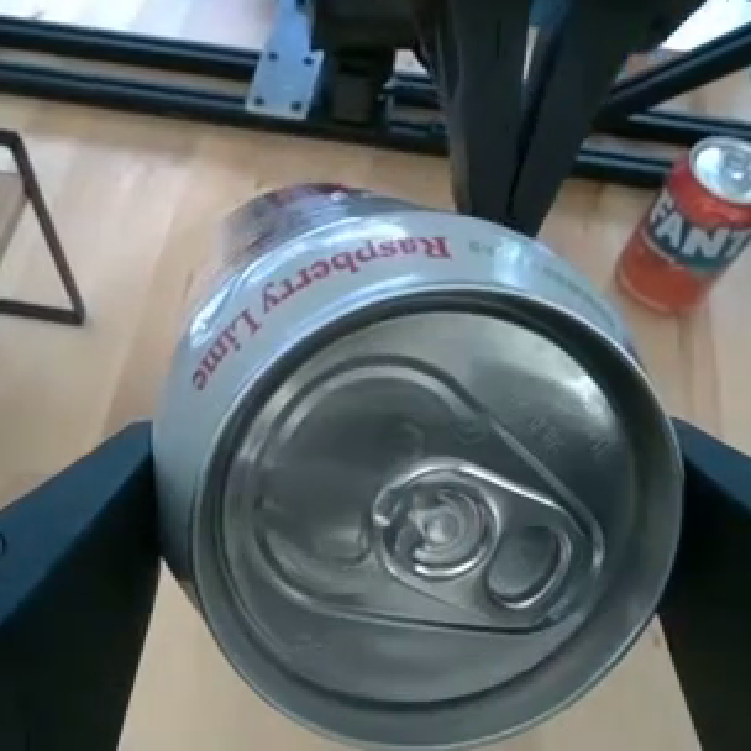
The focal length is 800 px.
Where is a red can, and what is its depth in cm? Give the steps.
Position in the image: (700, 223)
Edge pixels: (659, 193), (736, 255)
Size in the image = √((736 − 659)² + (255 − 193)²) = 99 px
Real size ≈ 6.1 cm
Distance = focal length × real size / size in the image = 800 × 6.1 / 99 = 49.3 cm
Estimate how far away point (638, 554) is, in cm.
8.6
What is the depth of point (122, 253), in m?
0.588
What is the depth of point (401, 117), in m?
0.650
